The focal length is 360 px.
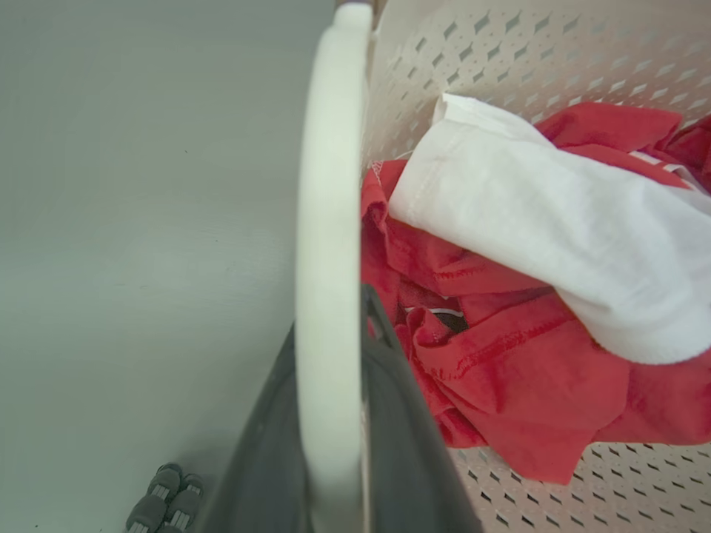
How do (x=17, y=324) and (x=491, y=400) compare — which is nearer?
(x=491, y=400)

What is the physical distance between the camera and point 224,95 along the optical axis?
32.8 centimetres

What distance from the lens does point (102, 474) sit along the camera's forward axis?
0.287 meters

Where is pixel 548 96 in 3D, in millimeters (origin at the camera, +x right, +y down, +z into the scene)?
(94, -83, 182)

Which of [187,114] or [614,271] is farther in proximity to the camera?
[187,114]

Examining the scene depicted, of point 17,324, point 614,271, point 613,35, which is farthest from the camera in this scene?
point 17,324

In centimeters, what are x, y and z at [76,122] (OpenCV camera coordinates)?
(-24.4, -12.7, 30.4)

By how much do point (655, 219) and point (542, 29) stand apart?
93mm

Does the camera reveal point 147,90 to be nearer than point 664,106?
No

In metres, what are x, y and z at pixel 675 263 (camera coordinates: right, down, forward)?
(0.098, -0.001, 0.112)

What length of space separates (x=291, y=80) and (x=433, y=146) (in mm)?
243

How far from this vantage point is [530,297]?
145 mm

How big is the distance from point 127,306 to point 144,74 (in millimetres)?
209

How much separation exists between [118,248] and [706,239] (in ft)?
1.205

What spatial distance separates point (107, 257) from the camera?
298 millimetres

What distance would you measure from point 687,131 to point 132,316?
0.392 m

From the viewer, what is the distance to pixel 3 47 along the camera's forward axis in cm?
29.3

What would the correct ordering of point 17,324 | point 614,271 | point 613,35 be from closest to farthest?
1. point 614,271
2. point 613,35
3. point 17,324

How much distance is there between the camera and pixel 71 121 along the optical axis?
0.993ft

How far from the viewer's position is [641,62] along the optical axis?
0.170 meters

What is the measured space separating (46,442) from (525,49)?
42.6cm

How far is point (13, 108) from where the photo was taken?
292 mm

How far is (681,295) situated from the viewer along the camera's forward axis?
111 mm
